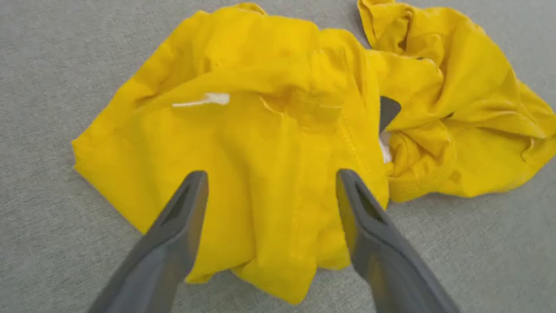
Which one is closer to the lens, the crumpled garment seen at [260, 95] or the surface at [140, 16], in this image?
crumpled garment seen at [260, 95]

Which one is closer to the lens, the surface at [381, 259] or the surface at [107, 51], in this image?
surface at [381, 259]

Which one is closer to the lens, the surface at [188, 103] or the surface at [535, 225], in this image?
surface at [188, 103]

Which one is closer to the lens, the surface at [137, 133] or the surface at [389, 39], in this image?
surface at [137, 133]

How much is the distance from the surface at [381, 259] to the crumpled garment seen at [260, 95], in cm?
9.0

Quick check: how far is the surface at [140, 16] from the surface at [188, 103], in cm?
13.1

